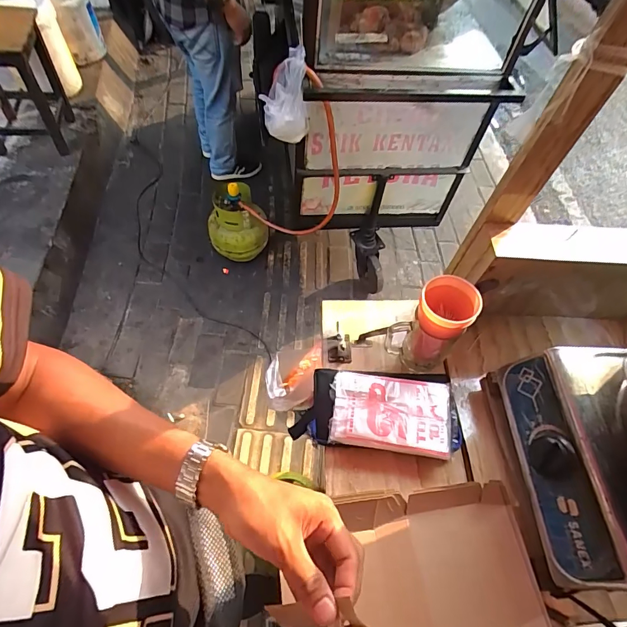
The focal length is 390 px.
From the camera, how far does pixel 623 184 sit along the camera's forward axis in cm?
219.3

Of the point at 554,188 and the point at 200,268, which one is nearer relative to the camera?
the point at 200,268

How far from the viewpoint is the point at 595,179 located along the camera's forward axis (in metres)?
2.225

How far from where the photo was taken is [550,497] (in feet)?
1.558

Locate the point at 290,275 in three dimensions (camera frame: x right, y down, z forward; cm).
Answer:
(-10.0, -16.2, 168.0)

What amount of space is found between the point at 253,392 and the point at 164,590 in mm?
1078

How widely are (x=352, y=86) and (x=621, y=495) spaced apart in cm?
100.0

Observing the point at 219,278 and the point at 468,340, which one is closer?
the point at 468,340

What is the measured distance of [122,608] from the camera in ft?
0.976

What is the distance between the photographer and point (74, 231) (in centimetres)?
169.6

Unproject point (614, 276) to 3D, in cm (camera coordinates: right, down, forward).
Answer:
(43.1, -5.2, 55.9)

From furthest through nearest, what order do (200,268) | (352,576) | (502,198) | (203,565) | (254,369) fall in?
(200,268)
(254,369)
(502,198)
(203,565)
(352,576)

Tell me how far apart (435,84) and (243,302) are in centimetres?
100.3

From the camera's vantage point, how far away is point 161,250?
1684 mm

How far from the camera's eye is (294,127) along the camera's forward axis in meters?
1.060

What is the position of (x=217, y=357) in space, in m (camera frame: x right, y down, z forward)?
(-0.368, 0.170, 1.499)

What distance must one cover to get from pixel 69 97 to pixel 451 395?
6.933ft

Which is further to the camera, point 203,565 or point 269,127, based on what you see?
point 269,127

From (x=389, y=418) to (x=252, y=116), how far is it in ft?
7.234

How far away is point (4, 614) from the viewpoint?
0.765 ft

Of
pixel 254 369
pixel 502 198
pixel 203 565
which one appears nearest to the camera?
pixel 203 565

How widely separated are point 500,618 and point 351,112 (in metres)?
1.093

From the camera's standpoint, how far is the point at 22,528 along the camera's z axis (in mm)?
256
